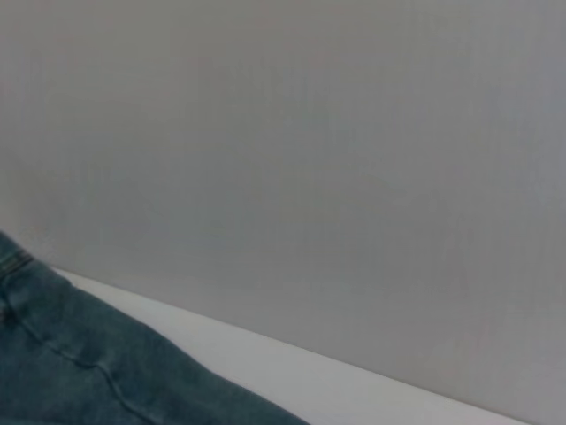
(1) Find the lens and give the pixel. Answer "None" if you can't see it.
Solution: None
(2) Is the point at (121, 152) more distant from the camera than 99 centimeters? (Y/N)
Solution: N
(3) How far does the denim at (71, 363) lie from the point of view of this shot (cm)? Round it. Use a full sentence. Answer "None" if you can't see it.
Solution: The distance from the camera to the denim at (71, 363) comes out to 38 centimeters.
